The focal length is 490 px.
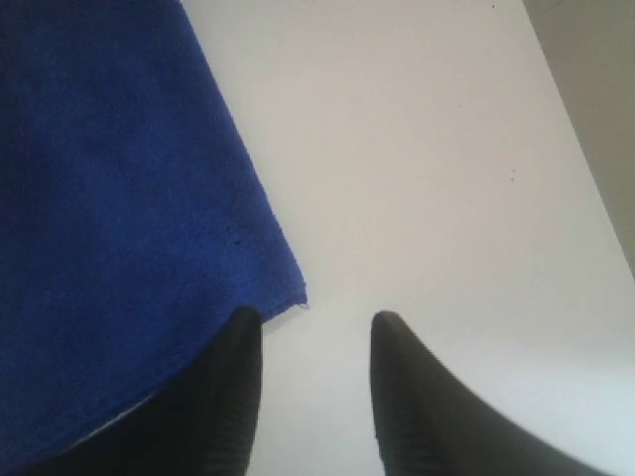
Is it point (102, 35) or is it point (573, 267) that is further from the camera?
point (573, 267)

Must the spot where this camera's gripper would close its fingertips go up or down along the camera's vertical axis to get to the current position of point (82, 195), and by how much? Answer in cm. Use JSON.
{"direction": "up", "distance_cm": 3.9}

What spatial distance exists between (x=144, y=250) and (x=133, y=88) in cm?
6.2

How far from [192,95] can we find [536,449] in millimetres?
175

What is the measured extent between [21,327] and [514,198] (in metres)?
0.284

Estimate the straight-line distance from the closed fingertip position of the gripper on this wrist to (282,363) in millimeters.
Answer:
102

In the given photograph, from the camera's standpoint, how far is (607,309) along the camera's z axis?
1.188ft

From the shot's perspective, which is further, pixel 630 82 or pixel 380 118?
pixel 630 82

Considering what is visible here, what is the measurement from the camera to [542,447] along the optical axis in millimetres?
67

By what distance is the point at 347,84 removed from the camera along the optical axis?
0.262 meters

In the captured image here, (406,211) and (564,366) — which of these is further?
(564,366)

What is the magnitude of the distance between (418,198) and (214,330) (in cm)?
14.1

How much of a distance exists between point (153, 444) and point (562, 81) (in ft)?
1.308

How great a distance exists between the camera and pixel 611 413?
344 millimetres

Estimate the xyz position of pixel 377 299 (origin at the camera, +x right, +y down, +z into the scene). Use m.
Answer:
(0.031, 0.043, 0.250)

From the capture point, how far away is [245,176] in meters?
0.206

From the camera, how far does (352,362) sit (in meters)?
0.236

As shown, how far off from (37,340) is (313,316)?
112 mm

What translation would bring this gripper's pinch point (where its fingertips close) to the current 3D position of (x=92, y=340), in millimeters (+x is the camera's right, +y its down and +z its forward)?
(-75, 10, 46)

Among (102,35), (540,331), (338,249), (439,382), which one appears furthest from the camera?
(540,331)

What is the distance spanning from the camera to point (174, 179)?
7.47 inches

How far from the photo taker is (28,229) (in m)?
0.162

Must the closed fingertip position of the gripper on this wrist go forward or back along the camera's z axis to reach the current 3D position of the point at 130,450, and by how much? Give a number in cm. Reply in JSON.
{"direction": "back", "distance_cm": 5.8}

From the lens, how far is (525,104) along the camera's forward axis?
1.143ft

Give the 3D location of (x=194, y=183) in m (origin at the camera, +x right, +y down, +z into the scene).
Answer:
(-0.048, -0.013, 0.194)

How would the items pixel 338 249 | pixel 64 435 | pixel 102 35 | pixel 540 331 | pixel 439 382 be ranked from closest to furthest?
pixel 439 382 < pixel 64 435 < pixel 102 35 < pixel 338 249 < pixel 540 331

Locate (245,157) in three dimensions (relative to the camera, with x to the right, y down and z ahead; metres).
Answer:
(-0.030, -0.025, 0.209)
